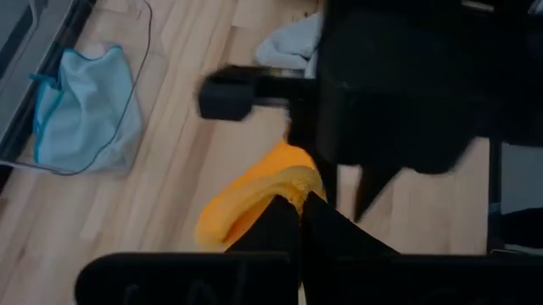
- what depth is the orange towel at (284, 188) at
(Unit: mm)
- 103mm
- In terms of distance to the camera, which is greater: the point at (169, 41) or the point at (56, 91)?
- the point at (169, 41)
- Which sits closer to the camera, the point at (73, 196) or the point at (299, 93), in this frame?
- the point at (299, 93)
- Q: distance between the point at (63, 98) and the point at (188, 241) in mm?
- 278mm
- The point at (63, 98) is how far from the camera in mm?
- 397mm
- Measure how far the orange towel at (284, 188) and the point at (514, 205) are from each other. (Unit: mm)
- 507mm
